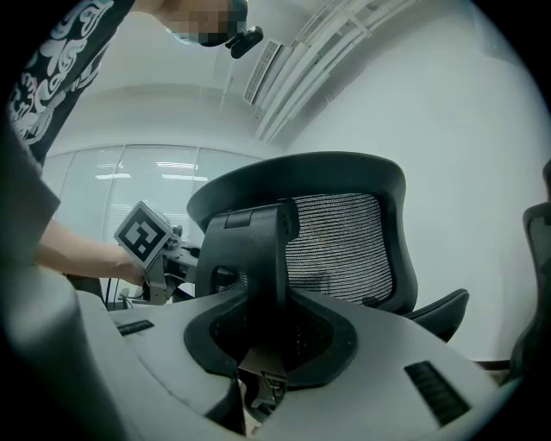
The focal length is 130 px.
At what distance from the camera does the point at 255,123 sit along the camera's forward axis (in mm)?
1874

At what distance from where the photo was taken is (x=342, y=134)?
3.548 ft

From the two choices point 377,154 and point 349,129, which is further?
point 349,129

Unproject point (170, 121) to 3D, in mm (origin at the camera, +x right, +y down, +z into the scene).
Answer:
(-1453, -1369, 1239)

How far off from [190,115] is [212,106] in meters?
0.384

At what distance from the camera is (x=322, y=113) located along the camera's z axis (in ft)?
4.226

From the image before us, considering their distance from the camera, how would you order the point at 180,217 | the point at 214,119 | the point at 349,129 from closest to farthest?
the point at 349,129 < the point at 180,217 < the point at 214,119

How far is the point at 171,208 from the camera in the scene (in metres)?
1.201

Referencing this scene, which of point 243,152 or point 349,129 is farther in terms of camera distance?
point 243,152

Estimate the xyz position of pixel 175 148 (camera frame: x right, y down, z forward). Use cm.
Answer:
(-125.9, -90.1, 128.1)

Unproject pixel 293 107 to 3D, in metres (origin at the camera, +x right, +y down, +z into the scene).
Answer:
(0.227, -1.431, 1.336)

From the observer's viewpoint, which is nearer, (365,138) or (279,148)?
(365,138)

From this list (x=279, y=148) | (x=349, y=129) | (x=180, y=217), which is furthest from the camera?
(x=279, y=148)

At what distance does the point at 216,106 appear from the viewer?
1563mm

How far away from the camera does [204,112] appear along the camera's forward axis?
4.858 feet

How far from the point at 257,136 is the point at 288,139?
530 millimetres

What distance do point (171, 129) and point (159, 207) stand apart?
1.098 meters

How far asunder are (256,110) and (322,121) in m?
1.166

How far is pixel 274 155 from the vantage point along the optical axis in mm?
1956

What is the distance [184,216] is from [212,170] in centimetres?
65.7

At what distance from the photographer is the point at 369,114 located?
0.798 m

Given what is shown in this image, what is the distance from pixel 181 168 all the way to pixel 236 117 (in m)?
1.212

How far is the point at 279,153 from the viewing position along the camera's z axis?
2.013 m
